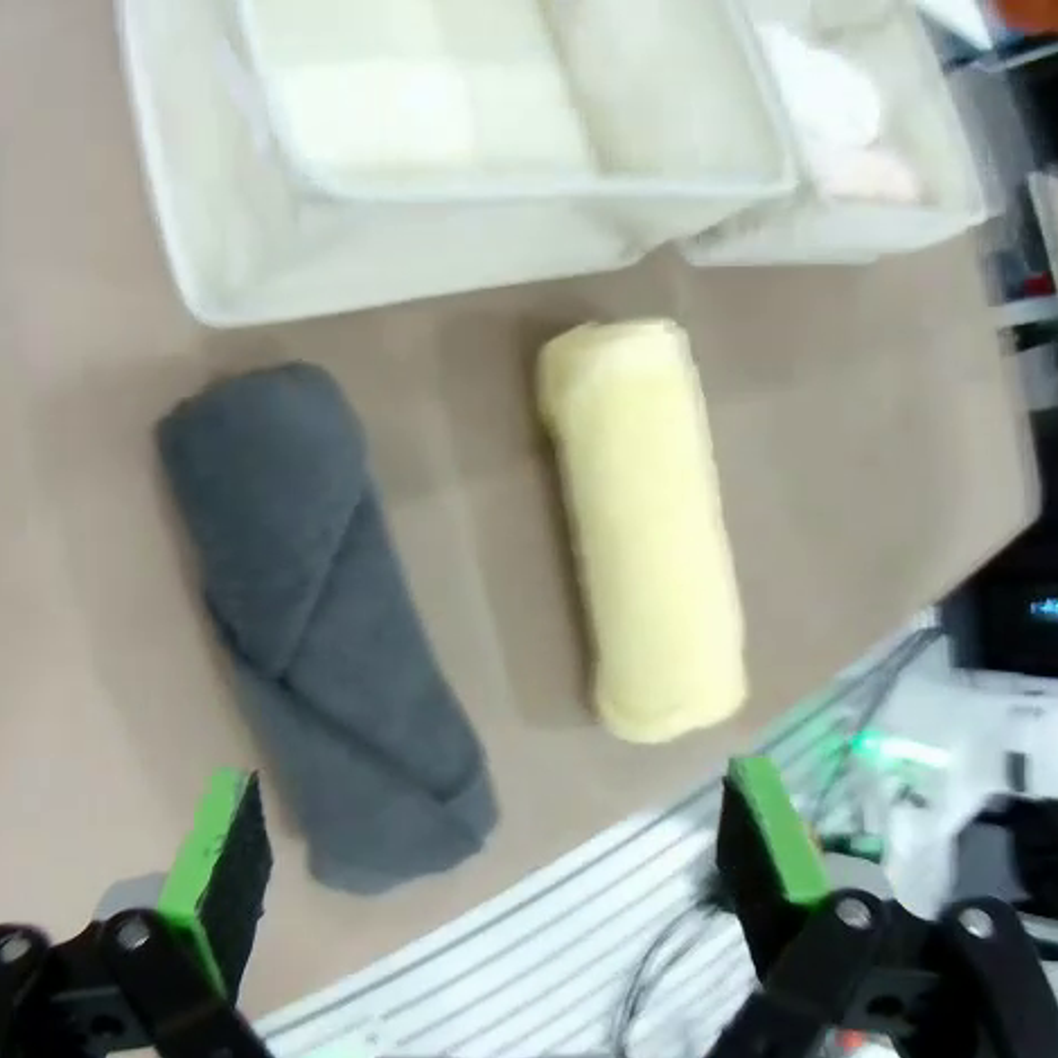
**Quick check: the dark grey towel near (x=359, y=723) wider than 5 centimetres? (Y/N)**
Y.

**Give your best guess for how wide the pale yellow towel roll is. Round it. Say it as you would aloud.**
Eight centimetres.

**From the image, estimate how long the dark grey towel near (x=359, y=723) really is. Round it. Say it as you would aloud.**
Twenty centimetres.

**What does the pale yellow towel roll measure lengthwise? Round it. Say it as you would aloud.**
Twenty-one centimetres.

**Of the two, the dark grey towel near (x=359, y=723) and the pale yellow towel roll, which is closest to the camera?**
The dark grey towel.

